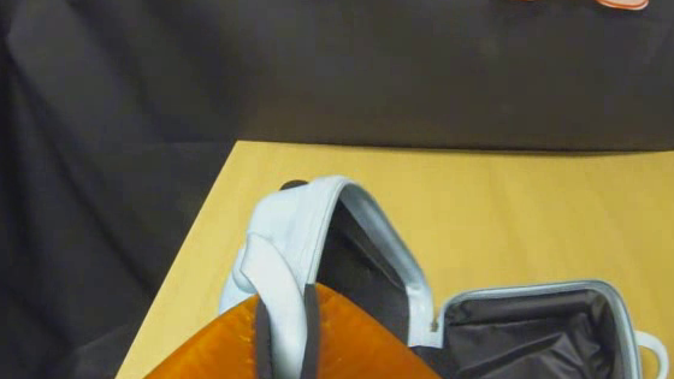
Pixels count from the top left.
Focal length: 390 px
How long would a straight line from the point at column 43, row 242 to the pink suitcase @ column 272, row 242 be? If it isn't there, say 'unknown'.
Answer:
unknown
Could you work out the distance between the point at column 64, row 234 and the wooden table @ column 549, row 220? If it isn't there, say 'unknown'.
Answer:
Around 35.8 in.
